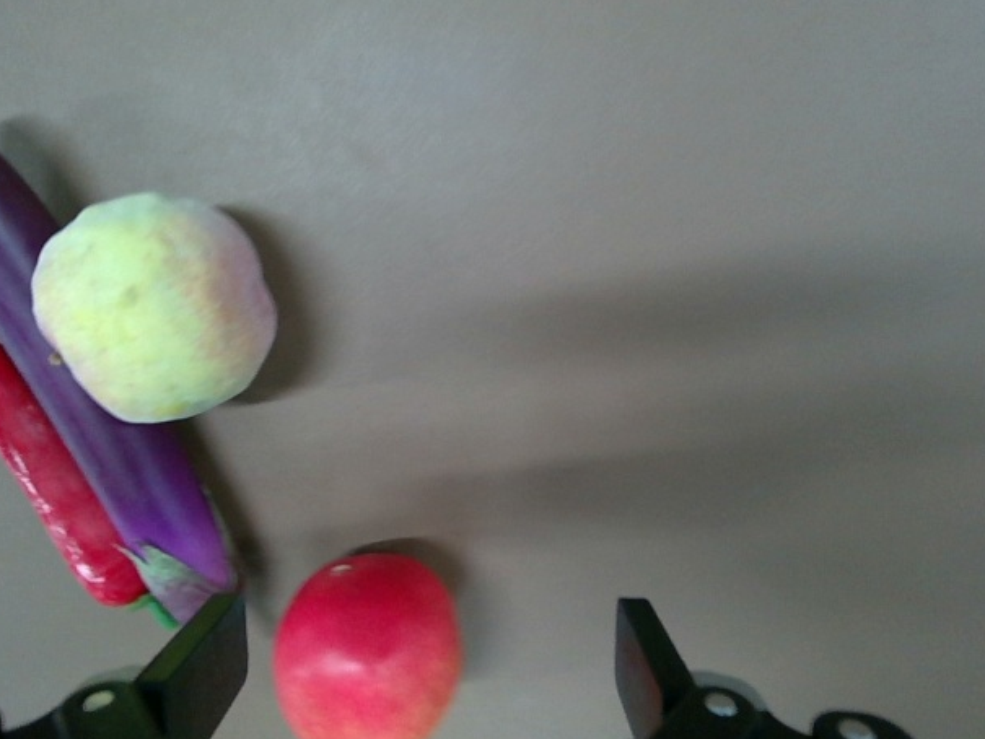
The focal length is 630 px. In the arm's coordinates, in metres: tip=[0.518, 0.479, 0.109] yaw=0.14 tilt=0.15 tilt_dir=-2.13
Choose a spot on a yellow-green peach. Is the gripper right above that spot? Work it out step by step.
Yellow-green peach: at (153, 306)
Spot straight below the gripper: (475, 463)
Gap right in the image ≈ -0.092 m
Gap up in the image ≈ 0.075 m
Image right, in the arm's axes = (cos(yaw), sin(yaw)) = (cos(0.14), sin(0.14)) = (0.990, 0.140)
Image up, in the arm's axes = (-sin(yaw), cos(yaw)) = (-0.140, 0.990)
Move = gap right × image right + gap up × image up = -0.092 × (0.990, 0.140) + 0.075 × (-0.140, 0.990) = (-0.102, 0.061) m
Target = tip + move = (0.518, 0.479) + (-0.102, 0.061) = (0.416, 0.540) m
Distance to move = √((-0.102)² + 0.061²) = 0.119 m
Lined up (within 0.02 m)? 0.119 ≥ 0.02, so no
